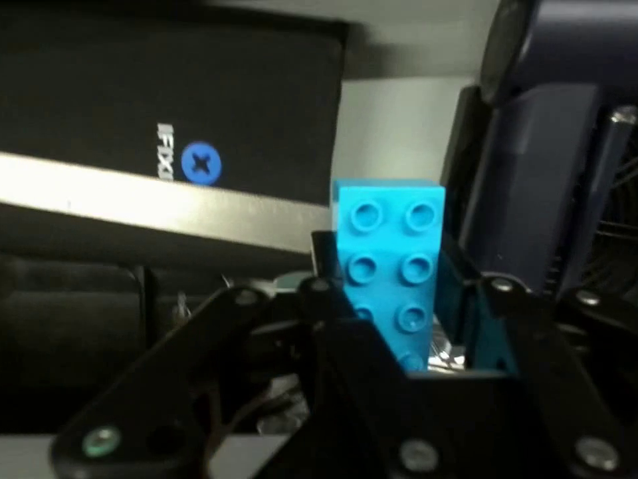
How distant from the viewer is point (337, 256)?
14.8 centimetres

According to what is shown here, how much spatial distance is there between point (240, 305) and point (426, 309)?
68 millimetres

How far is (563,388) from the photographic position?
8.3cm

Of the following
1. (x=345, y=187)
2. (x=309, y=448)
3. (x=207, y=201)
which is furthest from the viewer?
(x=207, y=201)

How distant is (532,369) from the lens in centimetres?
8.9

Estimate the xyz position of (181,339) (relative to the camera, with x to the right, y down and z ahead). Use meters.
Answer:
(-0.029, 0.021, 0.101)

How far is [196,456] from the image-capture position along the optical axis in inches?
3.29

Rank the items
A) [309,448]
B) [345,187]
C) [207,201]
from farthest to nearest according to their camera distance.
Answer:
[207,201] → [345,187] → [309,448]

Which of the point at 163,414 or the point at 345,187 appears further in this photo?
the point at 345,187

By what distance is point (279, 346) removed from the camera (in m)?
0.119

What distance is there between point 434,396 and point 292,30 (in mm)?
207

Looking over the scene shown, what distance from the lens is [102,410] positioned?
3.22 inches

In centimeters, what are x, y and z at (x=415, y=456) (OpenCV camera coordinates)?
(1.3, 3.0, 6.8)

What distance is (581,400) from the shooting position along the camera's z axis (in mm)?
79

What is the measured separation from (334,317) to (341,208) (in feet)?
0.168

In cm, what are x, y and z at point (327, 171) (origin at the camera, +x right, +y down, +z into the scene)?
(0.5, -3.6, 25.9)

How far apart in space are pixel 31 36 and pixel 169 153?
0.297 feet

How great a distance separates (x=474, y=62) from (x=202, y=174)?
0.159m

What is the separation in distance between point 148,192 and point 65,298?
0.095 m

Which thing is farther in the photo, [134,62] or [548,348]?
[134,62]

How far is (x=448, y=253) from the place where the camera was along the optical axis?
0.508ft

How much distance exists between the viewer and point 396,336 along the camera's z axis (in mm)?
159

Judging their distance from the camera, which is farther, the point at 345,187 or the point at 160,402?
the point at 345,187
